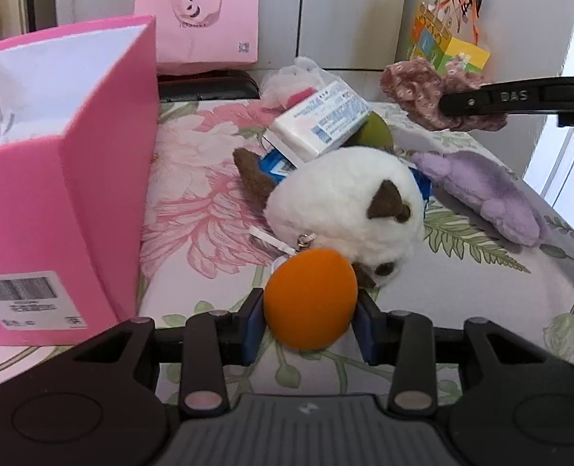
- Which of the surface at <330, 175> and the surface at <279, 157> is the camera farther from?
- the surface at <279, 157>
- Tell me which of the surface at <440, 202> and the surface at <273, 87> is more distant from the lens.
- the surface at <273, 87>
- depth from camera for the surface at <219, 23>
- 741 mm
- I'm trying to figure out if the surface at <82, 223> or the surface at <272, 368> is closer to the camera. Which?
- the surface at <82, 223>
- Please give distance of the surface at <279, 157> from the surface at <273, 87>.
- 132 mm
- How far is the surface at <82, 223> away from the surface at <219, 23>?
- 810 mm
